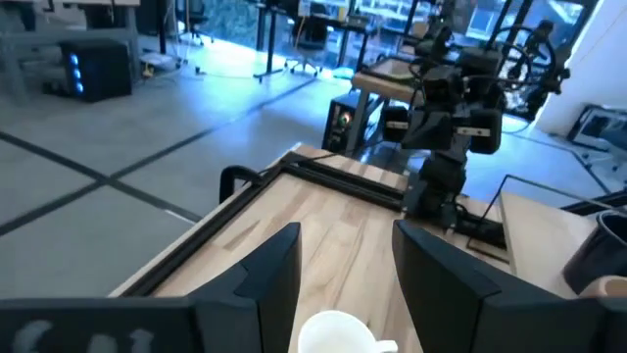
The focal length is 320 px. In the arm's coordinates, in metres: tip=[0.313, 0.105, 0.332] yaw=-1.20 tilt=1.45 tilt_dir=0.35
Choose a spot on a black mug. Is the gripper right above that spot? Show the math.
Black mug: pixel (598, 261)
Going straight down, the gripper lands: below the image
Offset right in the image ≈ 0.357 m
Offset up in the image ≈ 0.203 m
Image right, in the arm's axes = (cos(yaw), sin(yaw)) = (cos(-1.20), sin(-1.20)) = (0.362, -0.932)
Image up, in the arm's axes = (-sin(yaw), cos(yaw)) = (0.932, 0.362)
Move = offset right × image right + offset up × image up = 0.357 × (0.362, -0.932) + 0.203 × (0.932, 0.362) = (0.318, -0.259) m
Target = tip + move = (0.313, 0.105) + (0.318, -0.259) = (0.631, -0.154) m
Length of the move = √(0.318² + (-0.259)²) = 0.410 m
Lined up (within 0.02 m)? 0.410 ≥ 0.02, so no
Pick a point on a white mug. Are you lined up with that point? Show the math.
White mug: pixel (334, 332)
Going straight down, the gripper lands: below the image
Offset right in the image ≈ 0.055 m
Offset up in the image ≈ 0.153 m
Image right, in the arm's axes = (cos(yaw), sin(yaw)) = (cos(-1.20), sin(-1.20)) = (0.362, -0.932)
Image up, in the arm's axes = (-sin(yaw), cos(yaw)) = (0.932, 0.362)
Move = offset right × image right + offset up × image up = 0.055 × (0.362, -0.932) + 0.153 × (0.932, 0.362) = (0.163, 0.004) m
Target = tip + move = (0.313, 0.105) + (0.163, 0.004) = (0.476, 0.109) m
Length of the move = √(0.163² + 0.004²) = 0.163 m
Lined up (within 0.02 m)? 0.163 ≥ 0.02, so no
